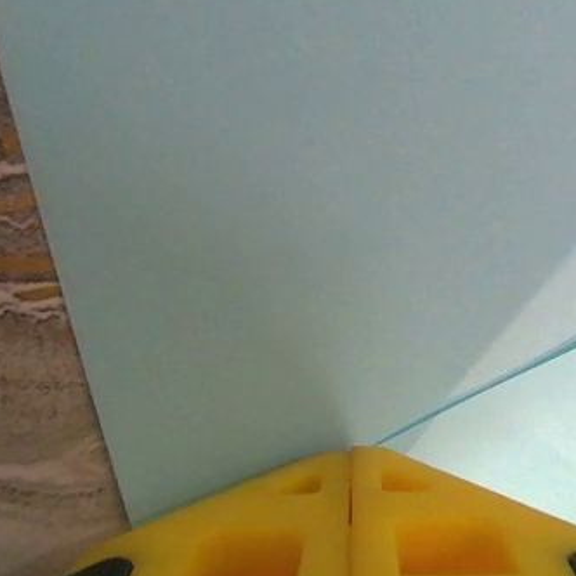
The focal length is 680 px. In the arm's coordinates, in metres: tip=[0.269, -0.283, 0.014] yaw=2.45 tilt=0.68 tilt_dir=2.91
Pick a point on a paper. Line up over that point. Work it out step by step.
Paper: pixel (323, 56)
Where the gripper would land: (340, 483)
Gap right in the image ≈ -0.003 m
Gap up in the image ≈ 0.057 m
Image right, in the arm's axes = (cos(yaw), sin(yaw)) = (cos(2.45), sin(2.45)) = (-0.770, 0.638)
Image up, in the arm's axes = (-sin(yaw), cos(yaw)) = (-0.638, -0.770)
Move = gap right × image right + gap up × image up = -0.003 × (-0.770, 0.638) + 0.057 × (-0.638, -0.770) = (-0.034, -0.046) m
Goal = tip + move = (0.269, -0.283) + (-0.034, -0.046) = (0.235, -0.329) m
Distance to move = √((-0.034)² + (-0.046)²) = 0.057 m
Lined up to begin with (within 0.02 m)? 0.057 ≥ 0.02, so no
